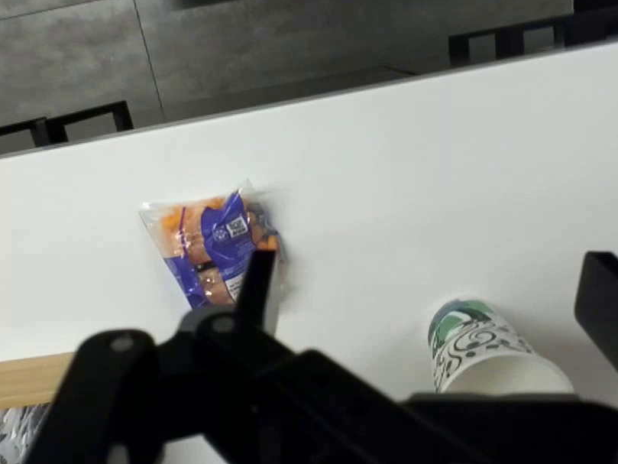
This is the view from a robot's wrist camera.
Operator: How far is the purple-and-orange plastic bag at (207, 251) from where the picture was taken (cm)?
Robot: 40.5 centimeters, roughly.
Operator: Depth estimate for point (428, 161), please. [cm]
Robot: Somewhere near 42.1 centimeters.
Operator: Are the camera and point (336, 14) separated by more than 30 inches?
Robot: yep
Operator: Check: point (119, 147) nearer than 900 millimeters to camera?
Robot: yep
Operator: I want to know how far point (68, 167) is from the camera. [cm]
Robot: Its depth is about 43.1 centimeters.
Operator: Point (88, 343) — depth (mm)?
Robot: Maybe 110 millimeters.
